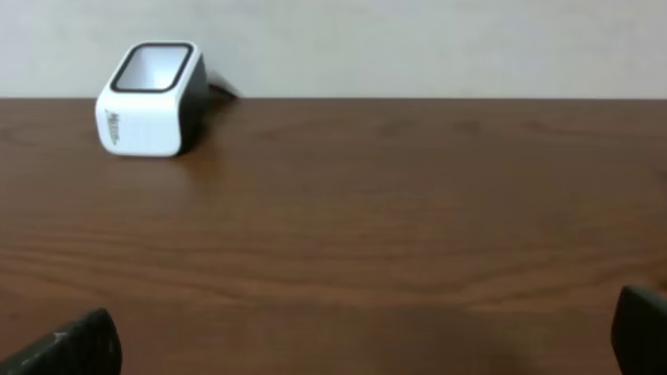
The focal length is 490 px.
* **lens-to-spot at pixel (422, 332) distance (cm):** 30.8
* **the spot at pixel (187, 102) observed depth (cm):** 49.4
* **less depth (the spot at pixel (471, 218) vs the spot at pixel (281, 123)):** spot at pixel (471, 218)
* **line length the spot at pixel (346, 145) to the spot at pixel (292, 56) (cm):** 14.8
* **Distance (the spot at pixel (287, 100), the spot at pixel (281, 123)) (cm):** 6.6
* **line length the spot at pixel (187, 102) to the spot at pixel (422, 332) (cm):** 32.9
* **lens-to-spot at pixel (346, 145) distance (cm):** 51.2
* **the spot at pixel (292, 56) camera range (cm):** 58.2
